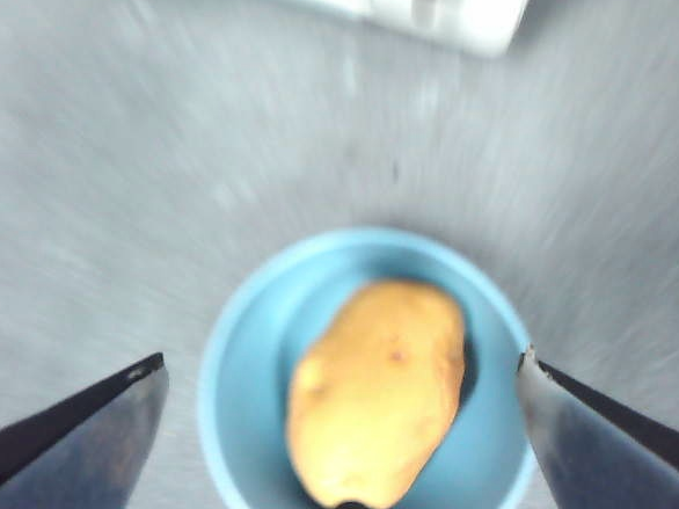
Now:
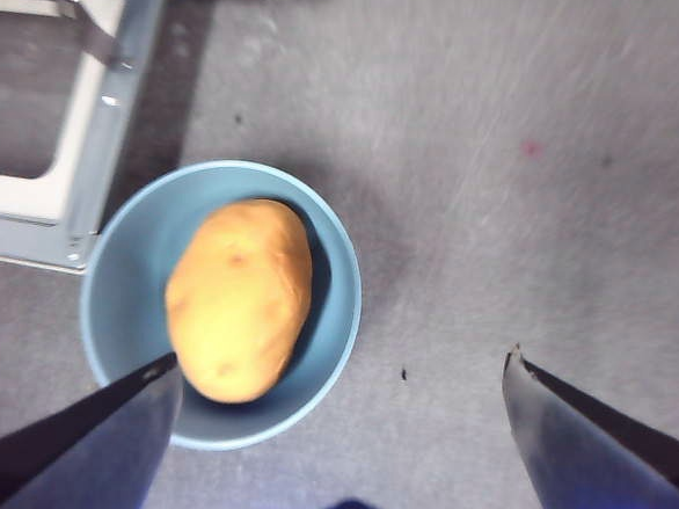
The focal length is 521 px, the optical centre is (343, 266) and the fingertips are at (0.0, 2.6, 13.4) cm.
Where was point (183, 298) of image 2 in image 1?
[324, 385]
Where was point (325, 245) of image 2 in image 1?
[482, 351]
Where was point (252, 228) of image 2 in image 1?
[419, 324]
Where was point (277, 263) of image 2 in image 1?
[441, 374]
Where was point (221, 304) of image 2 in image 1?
[369, 406]
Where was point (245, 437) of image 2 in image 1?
out of view
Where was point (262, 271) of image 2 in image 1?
[424, 380]
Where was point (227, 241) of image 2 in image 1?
[389, 333]
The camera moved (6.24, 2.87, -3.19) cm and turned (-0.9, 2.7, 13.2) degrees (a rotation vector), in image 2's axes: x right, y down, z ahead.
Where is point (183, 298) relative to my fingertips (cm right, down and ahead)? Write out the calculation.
Match in image 1: (324, 385)
Lens distortion: small
With the camera's turn undone = (324, 385) rotated by (0.9, -2.7, -13.2) degrees = (326, 381)
Shift in x = 326 - 183 = 143 px
Pixels from centre = 326 - 343 = -17 px
Depth = (focal length * move right - pixels from centre * move ahead) / shift = (521 * 6.24 - (-17) * (-3.19)) / 143 = (3251.04 - 54.23) / 143 = 3196.81 / 143 = 22.4 cm
Right of the camera = (x - centre x) * depth / focal length = (183 - 343) * 22.4 / 521 = -6.9 cm
Down from the camera = (y - centre y) * depth / focal length = (298 - 266) * 22.4 / 521 = 1.4 cm
Offset = (right, down, depth) - fingertips = (-6.9, 1.4, 22.4) - (0.0, 2.6, 13.4) = (-6.9, -1.2, 9.0) cm
Between the fingers? no
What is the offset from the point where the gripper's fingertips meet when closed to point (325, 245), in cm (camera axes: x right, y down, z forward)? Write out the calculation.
Match in image 1: (482, 351)
Lens distortion: small
With the camera's turn undone = (482, 351) rotated by (0.9, -2.7, -13.2) degrees = (470, 311)
Shift in x = 470 - 325 = 145 px
Pixels from centre = 470 - 343 = 127 px
Depth = (focal length * move right - pixels from centre * move ahead) / shift = (521 * 6.24 - 127 * (-3.19)) / 145 = (3251.04 - (-405.13)) / 145 = 3656.17 / 145 = 25.2 cm
Right of the camera = (x - centre x) * depth / focal length = (325 - 343) * 25.2 / 521 = -0.9 cm
Down from the camera = (y - centre y) * depth / focal length = (245 - 266) * 25.2 / 521 = -1.0 cm
Offset = (right, down, depth) - fingertips = (-0.9, -1.0, 25.2) - (0.0, 2.6, 13.4) = (-0.9, -3.6, 11.8) cm
Between the fingers? no
